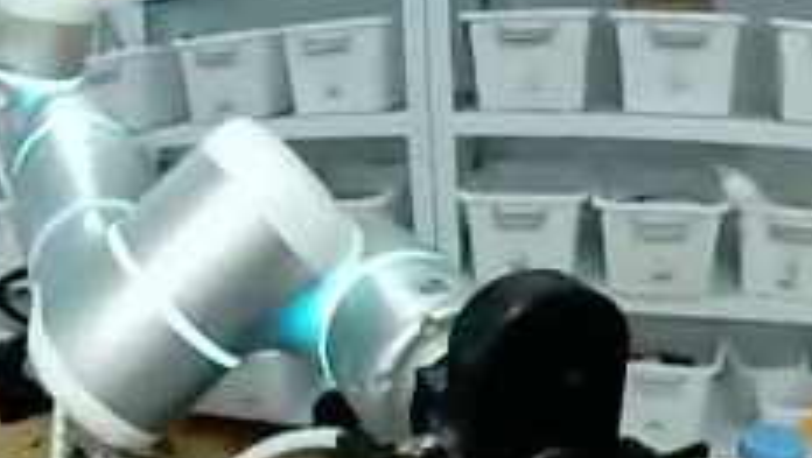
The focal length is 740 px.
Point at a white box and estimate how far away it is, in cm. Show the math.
Position in the image: (530, 57)
Edges: (474, 61), (586, 61)
Apparent span = 586 − 474 = 112 px
Real span ≈ 24.8 cm
Distance = focal length × real span ÷ apparent span = 740 × 24.8 ÷ 112 = 163.9 cm
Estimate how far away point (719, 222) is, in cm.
156.2
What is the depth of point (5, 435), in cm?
215.2
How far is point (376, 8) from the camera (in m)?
1.961
